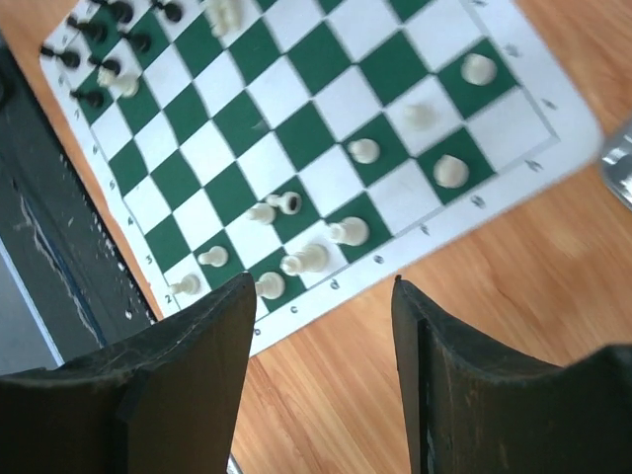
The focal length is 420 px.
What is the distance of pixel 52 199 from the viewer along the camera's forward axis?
0.408 meters

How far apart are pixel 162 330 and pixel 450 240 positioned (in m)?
0.203

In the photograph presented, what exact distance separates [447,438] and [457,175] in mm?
206

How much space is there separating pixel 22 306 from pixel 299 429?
0.311 m

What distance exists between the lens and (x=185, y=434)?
3.19 inches

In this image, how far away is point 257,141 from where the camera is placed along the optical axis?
1.023 feet

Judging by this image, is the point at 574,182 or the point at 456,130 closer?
the point at 574,182

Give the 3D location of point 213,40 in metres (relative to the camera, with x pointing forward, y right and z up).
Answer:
(0.321, -0.077, 0.147)

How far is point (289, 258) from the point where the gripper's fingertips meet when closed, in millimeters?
142

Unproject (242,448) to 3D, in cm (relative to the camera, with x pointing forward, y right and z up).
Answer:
(34.0, -5.8, -16.8)

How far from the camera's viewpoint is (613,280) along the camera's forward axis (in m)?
0.227

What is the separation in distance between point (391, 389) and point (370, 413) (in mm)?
24

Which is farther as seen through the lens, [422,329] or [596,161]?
[596,161]

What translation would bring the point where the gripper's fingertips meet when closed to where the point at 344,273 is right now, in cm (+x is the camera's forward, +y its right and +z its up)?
(14.2, 1.7, -0.8)

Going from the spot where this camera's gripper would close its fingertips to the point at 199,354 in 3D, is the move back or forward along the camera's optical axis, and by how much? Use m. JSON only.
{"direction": "back", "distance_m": 0.060}

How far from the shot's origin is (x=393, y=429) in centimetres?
28.7

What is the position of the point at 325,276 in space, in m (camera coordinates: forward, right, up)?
(0.297, 0.007, -0.028)

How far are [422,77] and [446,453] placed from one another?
23.7cm

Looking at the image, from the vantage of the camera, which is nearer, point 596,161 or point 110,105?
point 596,161

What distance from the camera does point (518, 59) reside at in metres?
0.237

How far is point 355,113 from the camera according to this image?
27.9cm

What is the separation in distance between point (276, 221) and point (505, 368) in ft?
0.831

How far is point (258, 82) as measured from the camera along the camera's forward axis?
0.307 metres

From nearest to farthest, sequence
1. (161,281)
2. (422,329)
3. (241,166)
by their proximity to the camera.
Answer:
(422,329) < (241,166) < (161,281)

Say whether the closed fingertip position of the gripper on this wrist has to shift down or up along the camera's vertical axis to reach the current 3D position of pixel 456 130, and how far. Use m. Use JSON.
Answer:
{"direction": "up", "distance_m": 0.082}

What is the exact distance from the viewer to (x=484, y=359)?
72mm

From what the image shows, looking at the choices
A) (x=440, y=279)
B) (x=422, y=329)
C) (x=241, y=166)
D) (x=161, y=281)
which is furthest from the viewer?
(x=161, y=281)
